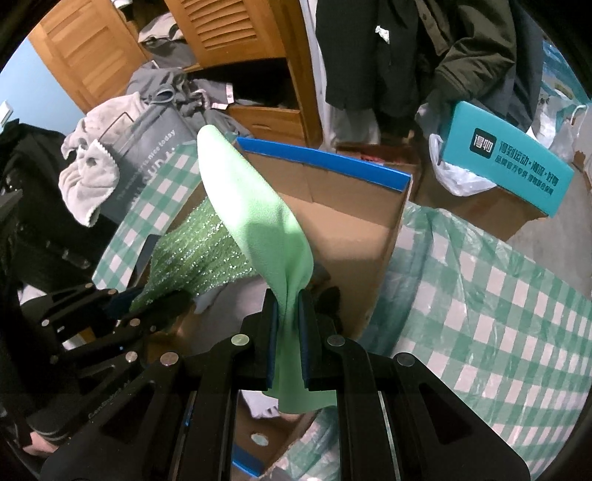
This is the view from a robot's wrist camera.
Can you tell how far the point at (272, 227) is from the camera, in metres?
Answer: The camera sees the point at (272, 227) at a depth of 0.11 metres.
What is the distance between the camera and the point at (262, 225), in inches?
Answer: The point at (262, 225) is at a depth of 4 inches.
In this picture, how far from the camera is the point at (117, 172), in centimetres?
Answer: The camera sees the point at (117, 172) at a depth of 38 centimetres.
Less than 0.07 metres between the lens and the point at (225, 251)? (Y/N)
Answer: N
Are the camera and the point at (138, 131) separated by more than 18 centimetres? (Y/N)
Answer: Y
